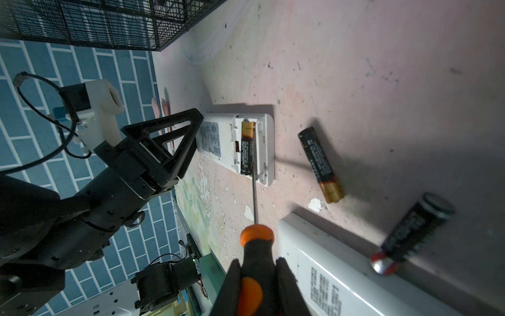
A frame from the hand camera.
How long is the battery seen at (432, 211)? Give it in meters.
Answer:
about 0.042m
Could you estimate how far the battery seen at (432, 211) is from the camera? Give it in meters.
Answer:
about 0.066m
